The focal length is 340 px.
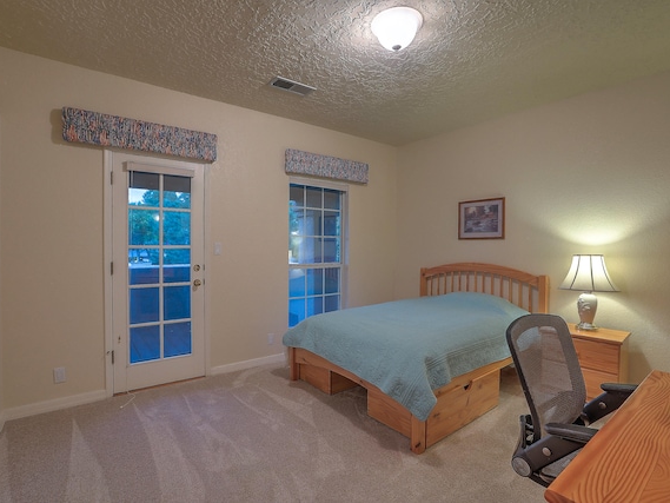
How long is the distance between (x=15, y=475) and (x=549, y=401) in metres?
2.65

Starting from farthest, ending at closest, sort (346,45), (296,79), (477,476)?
1. (296,79)
2. (346,45)
3. (477,476)

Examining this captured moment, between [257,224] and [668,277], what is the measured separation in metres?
3.45

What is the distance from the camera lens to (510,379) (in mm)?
3173

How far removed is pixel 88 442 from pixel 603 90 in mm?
4666

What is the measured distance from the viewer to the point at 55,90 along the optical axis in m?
2.41

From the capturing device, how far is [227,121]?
320 cm

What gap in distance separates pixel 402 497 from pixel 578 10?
9.17 feet

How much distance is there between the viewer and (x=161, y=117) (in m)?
2.85

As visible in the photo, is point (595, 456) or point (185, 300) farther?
point (185, 300)

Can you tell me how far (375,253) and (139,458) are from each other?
3.23 m

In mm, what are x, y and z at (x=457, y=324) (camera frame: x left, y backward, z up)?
(-923, -2585, -553)

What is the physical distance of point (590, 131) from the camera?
300 cm

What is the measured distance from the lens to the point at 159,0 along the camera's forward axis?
1831 millimetres

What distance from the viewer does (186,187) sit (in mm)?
3010

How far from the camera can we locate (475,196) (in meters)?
3.80

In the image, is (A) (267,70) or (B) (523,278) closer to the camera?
(A) (267,70)

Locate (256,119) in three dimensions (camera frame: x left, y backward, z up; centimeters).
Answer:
(80, -336, 133)

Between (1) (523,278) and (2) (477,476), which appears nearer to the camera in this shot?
(2) (477,476)

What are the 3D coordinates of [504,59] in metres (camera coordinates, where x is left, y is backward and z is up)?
(-1.21, -2.45, 1.38)

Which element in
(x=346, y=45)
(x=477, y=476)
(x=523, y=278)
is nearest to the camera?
(x=477, y=476)

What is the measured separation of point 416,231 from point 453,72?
2.09 m

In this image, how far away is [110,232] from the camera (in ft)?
8.65
